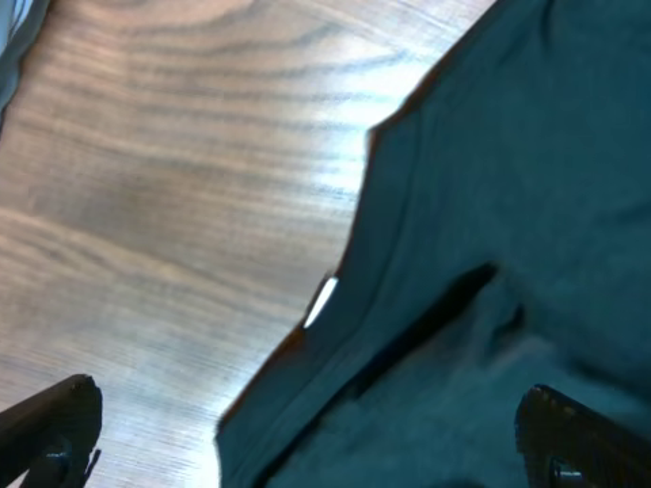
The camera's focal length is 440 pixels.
Given the gripper's current pointing direction, how far ahead of the fingertips is the black fabric at (556, 171) (centimetres)?
13.1

In the left-right direction, how far is the black fabric at (556, 171) from the fingers (centimetres)? Positive means right.
+11.6

you need to point at the black fabric at (556, 171) - up or down in your camera picture?
up

